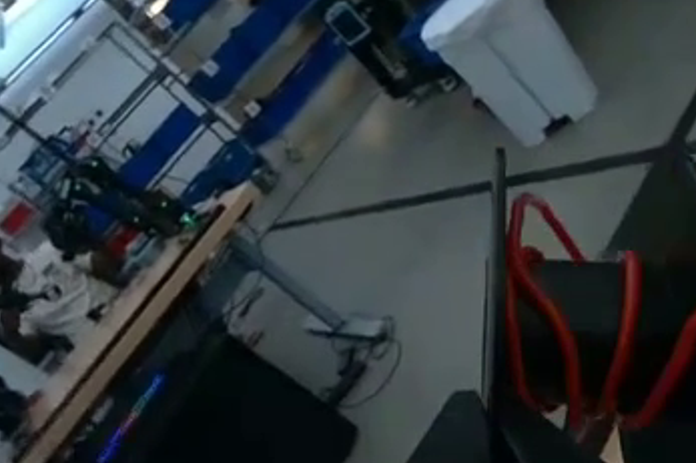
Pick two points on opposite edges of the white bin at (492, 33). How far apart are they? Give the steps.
Physical span ≈ 38.0 cm
Edge pixels: (471, 88), (556, 25)
Span in the image = √((556 − 471)² + (88 − 25)²) = 106 px
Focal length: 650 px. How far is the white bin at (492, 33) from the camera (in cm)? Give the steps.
Distance from the camera = focal length × physical span / span in the image = 650 × 38.0 / 106 = 233.0 cm
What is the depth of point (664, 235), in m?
0.136
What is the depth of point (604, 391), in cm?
13.4
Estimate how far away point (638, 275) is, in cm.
13.7
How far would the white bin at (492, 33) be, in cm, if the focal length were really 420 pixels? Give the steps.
Distance from the camera = focal length × physical span / span in the image = 420 × 38.0 / 106 = 150.6 cm
